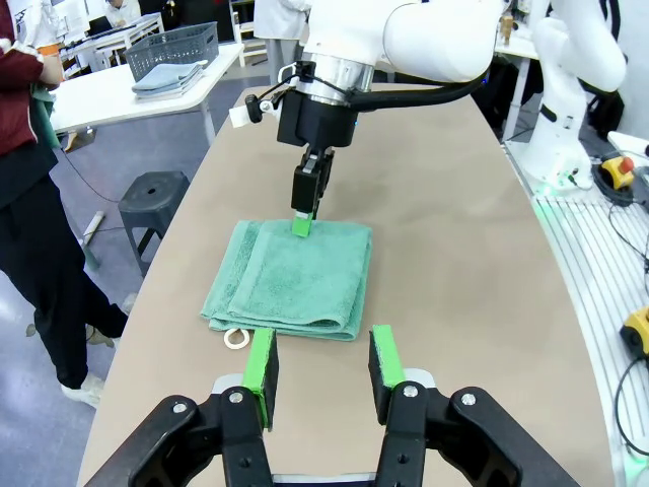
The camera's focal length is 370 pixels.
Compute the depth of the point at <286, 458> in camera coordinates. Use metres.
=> Approximately 0.323 m.
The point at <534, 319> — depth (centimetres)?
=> Roughly 40.9 cm.
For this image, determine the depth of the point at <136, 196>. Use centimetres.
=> The camera is 137.7 cm from the point at <136, 196>.
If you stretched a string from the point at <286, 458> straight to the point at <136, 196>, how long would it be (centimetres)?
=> I'd say 135.2 cm.
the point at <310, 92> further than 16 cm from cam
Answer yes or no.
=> yes
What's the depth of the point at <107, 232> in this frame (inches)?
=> Depth: 73.6 in.
